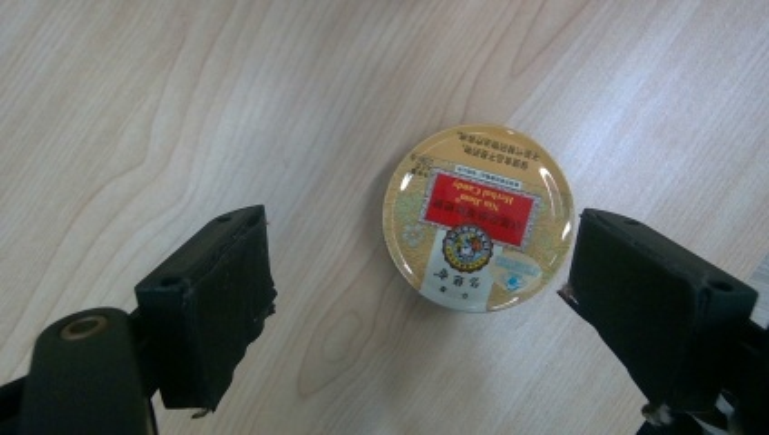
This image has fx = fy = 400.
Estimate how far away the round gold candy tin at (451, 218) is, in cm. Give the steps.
Real size ≈ 6.8 cm
Edges: (383, 218), (572, 218)
Apparent size = 572 − 383 = 189 px
Depth = focal length × real size / apparent size = 400 × 6.8 / 189 = 14.4 cm
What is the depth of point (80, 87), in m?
0.18
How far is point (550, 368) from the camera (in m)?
0.16
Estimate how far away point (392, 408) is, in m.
0.17
